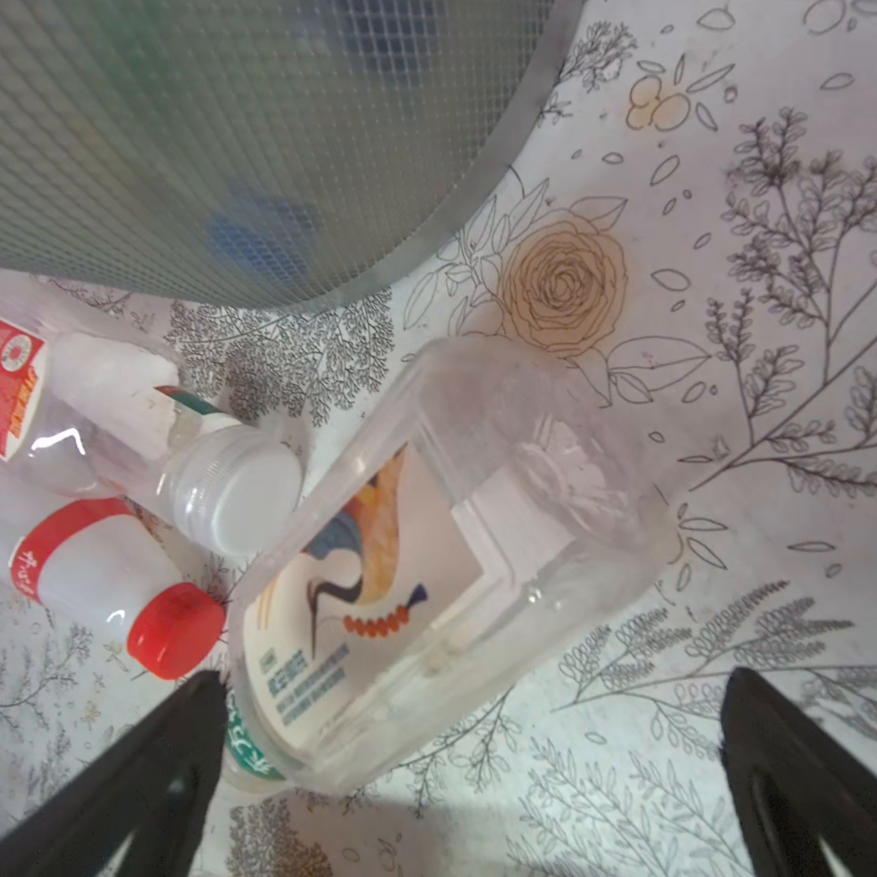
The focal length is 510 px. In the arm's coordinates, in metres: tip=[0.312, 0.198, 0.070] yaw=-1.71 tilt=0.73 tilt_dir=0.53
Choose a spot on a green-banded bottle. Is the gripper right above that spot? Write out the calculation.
Green-banded bottle: pixel (427, 517)
Going straight down, the gripper lands at: (469, 701)
Offset right in the picture ≈ -0.002 m
Offset up in the picture ≈ 0.032 m
Picture right, in the arm's axes = (cos(yaw), sin(yaw)) = (cos(-1.71), sin(-1.71)) = (-0.139, -0.990)
Picture up, in the arm's axes = (-sin(yaw), cos(yaw)) = (0.990, -0.139)
Move = offset right × picture right + offset up × picture up = -0.002 × (-0.139, -0.990) + 0.032 × (0.990, -0.139) = (0.032, -0.002) m
Target = tip + move = (0.312, 0.198) + (0.032, -0.002) = (0.344, 0.196) m
Length of the move = √(0.032² + (-0.002)²) = 0.032 m
Lined up (within 0.02 m)? 0.032 ≥ 0.02, so no
